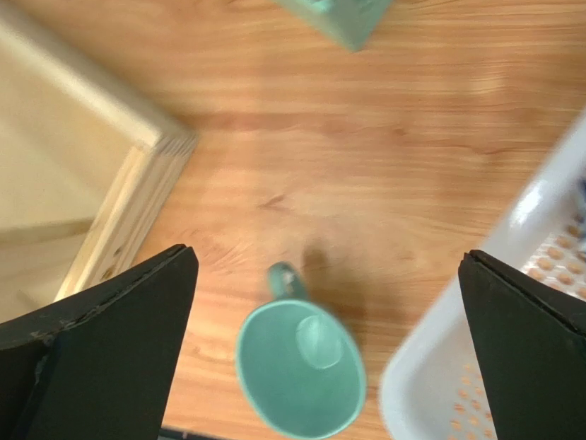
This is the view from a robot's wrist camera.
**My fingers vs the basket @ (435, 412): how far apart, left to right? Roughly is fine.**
right: 6 centimetres

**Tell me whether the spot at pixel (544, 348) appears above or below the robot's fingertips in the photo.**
below

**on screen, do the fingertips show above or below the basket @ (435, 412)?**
above

